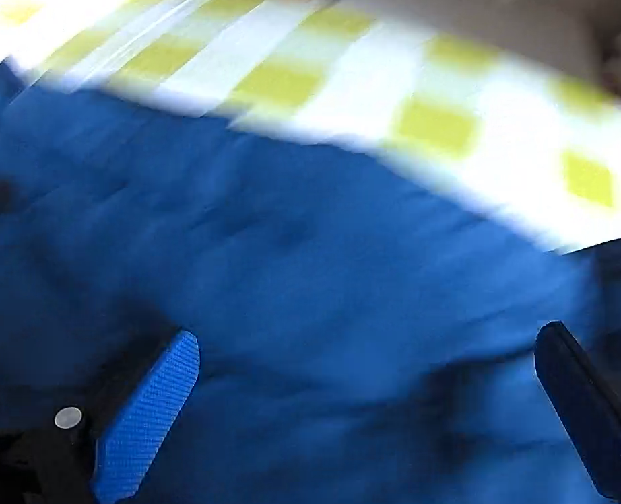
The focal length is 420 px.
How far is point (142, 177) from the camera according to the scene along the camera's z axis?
0.629 feet

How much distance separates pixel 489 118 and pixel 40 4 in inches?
18.38

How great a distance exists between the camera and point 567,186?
0.23m

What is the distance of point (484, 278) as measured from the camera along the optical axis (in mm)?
168

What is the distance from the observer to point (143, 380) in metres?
0.09

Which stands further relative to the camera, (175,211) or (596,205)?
(596,205)

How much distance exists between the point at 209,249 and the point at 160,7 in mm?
330

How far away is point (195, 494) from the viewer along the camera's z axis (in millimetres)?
120

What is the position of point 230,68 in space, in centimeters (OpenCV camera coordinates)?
(-6.4, -13.7, 29.0)

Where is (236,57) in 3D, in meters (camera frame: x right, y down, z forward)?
(-0.062, -0.150, 0.298)

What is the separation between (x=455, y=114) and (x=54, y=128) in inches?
10.52

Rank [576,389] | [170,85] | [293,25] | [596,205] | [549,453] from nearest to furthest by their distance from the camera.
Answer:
[576,389]
[549,453]
[596,205]
[170,85]
[293,25]

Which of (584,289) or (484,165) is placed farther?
(484,165)

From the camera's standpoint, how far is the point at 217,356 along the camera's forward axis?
0.485 ft

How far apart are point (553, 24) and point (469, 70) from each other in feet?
2.13

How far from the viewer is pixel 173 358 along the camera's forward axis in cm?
10.3

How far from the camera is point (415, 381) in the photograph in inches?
5.69

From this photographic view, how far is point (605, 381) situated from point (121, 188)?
0.679 feet

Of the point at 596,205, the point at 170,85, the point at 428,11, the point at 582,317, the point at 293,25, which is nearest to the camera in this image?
the point at 582,317

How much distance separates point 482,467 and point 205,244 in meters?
0.14

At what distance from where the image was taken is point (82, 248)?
0.17 meters

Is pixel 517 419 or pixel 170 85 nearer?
pixel 517 419

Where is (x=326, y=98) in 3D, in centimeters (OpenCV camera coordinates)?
(0.9, -10.5, 27.1)
